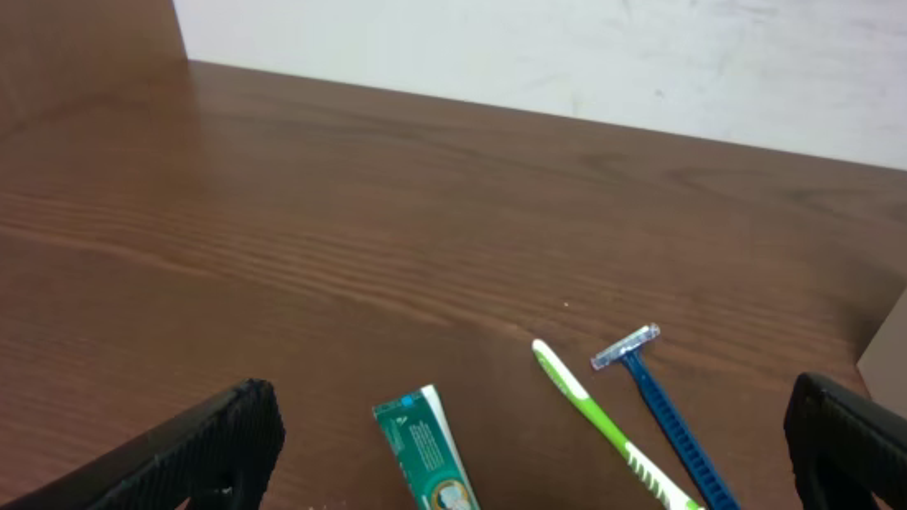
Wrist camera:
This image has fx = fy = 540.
Q1. Shifting the gripper to the camera's right: is that moving closer to the green toothbrush at (660,486)?
Options: yes | no
A1. yes

Q2. In the camera's view, which way, right or left, should the green toothpaste tube at (412,420) be pushed to move it toward the gripper?
Options: left | right
A2. right

Q3. If x runs from the photo's left edge rightward, is the green toothbrush at (660,486)'s x minus the green toothpaste tube at (412,420)'s x negative?
Options: no | yes
A3. no

